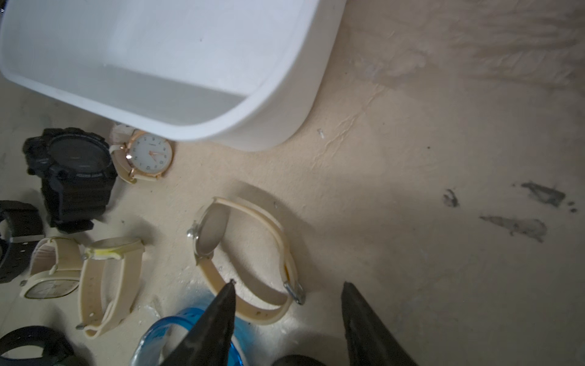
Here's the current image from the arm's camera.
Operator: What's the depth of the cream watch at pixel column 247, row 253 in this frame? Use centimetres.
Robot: Measured from the camera, the cream watch at pixel column 247, row 253 is 14 centimetres away.
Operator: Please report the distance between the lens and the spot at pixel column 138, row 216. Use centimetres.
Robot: The spot at pixel column 138, row 216 lies at roughly 18 centimetres from the camera.
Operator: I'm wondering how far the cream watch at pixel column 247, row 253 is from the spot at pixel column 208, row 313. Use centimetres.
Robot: The distance of the spot at pixel column 208, row 313 from the cream watch at pixel column 247, row 253 is about 7 centimetres.
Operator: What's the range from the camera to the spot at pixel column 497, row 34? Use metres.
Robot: The camera is separated from the spot at pixel column 497, row 34 by 0.11 metres.
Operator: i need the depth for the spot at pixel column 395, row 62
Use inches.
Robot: The z-distance from the camera to the spot at pixel column 395, row 62 is 5 inches.
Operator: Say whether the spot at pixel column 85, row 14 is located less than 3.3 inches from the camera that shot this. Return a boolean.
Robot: False
